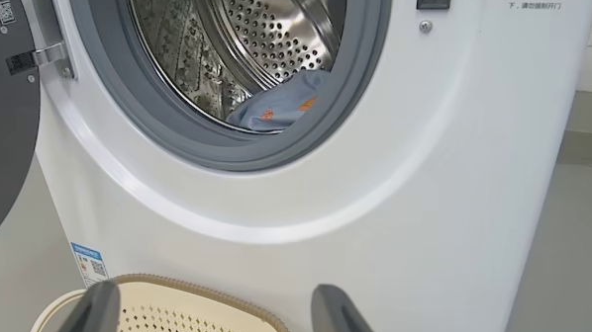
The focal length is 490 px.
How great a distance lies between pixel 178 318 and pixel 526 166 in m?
0.42

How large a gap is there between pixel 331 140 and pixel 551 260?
553mm

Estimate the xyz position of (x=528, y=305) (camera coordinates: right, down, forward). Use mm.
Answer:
(318, 197, 725)

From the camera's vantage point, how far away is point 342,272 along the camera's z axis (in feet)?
1.56

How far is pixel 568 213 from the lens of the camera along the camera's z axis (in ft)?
3.07

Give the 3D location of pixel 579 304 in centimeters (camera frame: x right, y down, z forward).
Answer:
(38.7, 19.5, 73.2)

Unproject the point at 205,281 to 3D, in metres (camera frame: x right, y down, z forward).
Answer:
(-0.108, 0.139, 0.568)

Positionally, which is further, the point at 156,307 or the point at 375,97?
the point at 156,307

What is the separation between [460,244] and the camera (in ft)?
1.35

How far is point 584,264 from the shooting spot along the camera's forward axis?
81.6cm

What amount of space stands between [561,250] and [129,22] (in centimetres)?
74.1

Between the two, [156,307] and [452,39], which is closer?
[452,39]

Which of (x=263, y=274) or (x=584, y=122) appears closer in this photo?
(x=263, y=274)

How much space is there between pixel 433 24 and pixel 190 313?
41.4 centimetres

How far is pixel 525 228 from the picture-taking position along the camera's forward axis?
15.15 inches

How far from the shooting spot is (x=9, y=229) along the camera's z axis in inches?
37.58

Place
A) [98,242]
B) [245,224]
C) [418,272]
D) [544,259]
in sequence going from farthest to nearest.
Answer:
[544,259] → [98,242] → [245,224] → [418,272]

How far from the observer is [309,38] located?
2.429 feet

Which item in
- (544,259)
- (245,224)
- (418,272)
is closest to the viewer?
(418,272)

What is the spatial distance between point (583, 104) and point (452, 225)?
31.64 inches

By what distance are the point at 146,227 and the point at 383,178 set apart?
0.972ft

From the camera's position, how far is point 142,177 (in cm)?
55.5

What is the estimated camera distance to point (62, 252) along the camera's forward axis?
0.88 meters
